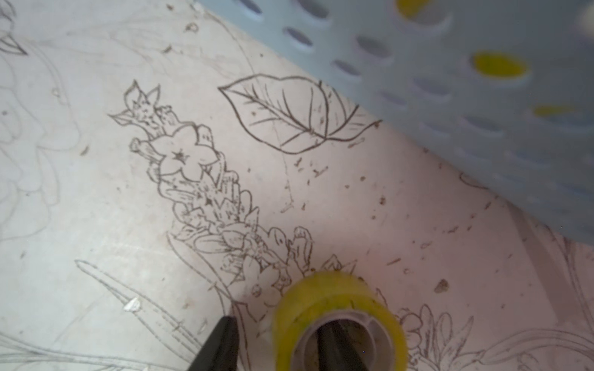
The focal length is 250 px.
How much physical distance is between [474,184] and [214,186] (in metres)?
0.102

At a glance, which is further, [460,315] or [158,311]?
[460,315]

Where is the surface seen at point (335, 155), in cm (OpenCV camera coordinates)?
(1.4, -1.0, 9.6)

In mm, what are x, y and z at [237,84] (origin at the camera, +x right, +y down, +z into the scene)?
(-21, -33, 88)

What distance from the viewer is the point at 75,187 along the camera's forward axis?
81mm

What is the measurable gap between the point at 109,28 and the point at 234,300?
9.7cm

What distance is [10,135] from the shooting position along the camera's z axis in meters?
0.076

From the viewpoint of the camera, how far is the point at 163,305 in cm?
9.0

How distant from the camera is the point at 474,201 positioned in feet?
0.355

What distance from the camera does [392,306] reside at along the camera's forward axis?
106mm

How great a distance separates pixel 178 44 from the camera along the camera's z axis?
0.273 ft

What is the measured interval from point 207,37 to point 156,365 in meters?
0.113

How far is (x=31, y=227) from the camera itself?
8.0cm

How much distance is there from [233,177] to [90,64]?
5.8 cm

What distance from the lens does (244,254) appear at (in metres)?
0.094

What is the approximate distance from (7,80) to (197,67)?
0.197 ft

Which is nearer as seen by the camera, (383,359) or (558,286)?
(383,359)

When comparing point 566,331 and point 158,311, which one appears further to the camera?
point 566,331

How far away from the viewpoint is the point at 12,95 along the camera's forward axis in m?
0.075

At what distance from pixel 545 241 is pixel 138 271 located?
0.540 feet

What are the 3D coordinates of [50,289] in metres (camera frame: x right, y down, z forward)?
(-0.087, 0.034, 0.083)
